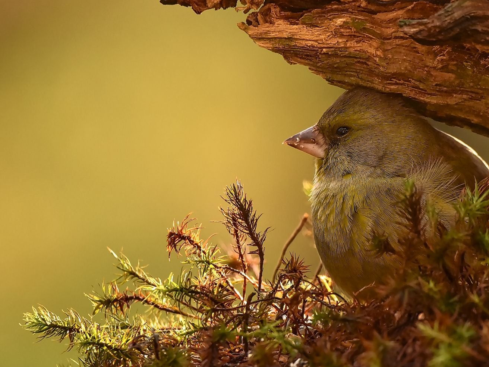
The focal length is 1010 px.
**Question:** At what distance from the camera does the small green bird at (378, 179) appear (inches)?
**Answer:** The depth is 15.9 inches.

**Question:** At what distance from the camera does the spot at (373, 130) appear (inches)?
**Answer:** The depth is 16.6 inches.

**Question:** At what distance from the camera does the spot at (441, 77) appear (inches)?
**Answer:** The depth is 15.3 inches.

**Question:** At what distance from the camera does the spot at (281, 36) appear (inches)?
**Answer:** The depth is 15.7 inches.

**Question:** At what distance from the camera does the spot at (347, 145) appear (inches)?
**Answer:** The depth is 16.8 inches.

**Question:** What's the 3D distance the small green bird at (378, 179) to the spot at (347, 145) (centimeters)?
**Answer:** It's about 3.0 centimeters.

